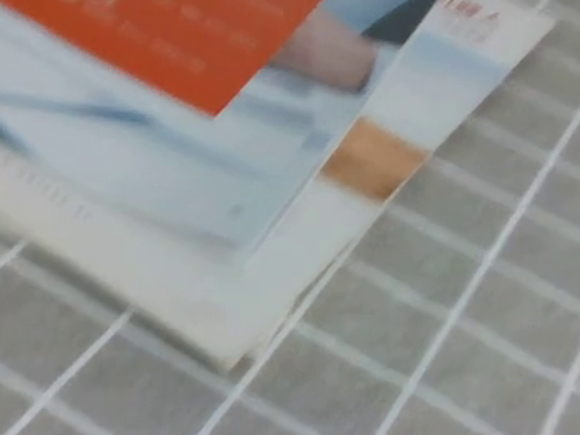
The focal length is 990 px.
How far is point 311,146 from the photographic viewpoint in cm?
40.5

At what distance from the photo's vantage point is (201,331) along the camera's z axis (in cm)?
33.1

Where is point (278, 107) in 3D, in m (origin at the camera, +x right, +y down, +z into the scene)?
(-0.005, -0.046, 0.418)

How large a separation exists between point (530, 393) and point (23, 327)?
174mm

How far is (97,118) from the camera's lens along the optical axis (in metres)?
0.388

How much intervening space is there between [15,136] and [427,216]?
0.532 feet

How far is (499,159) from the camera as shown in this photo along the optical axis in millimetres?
434

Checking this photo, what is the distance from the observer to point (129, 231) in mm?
353

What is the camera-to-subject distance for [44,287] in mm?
331

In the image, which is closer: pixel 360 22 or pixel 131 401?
pixel 131 401

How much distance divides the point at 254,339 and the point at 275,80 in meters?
0.138

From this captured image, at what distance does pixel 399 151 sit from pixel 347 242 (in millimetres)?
63

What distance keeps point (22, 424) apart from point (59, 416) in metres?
0.011

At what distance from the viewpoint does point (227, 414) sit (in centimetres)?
31.0

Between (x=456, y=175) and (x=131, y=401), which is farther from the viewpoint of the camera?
(x=456, y=175)

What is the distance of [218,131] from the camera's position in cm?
39.8

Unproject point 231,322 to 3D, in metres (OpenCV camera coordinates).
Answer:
(-0.020, 0.036, 0.336)

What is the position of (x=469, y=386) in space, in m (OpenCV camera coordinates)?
(0.062, 0.058, 0.340)

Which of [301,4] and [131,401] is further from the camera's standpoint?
[301,4]

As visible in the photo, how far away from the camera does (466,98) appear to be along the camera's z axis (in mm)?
458
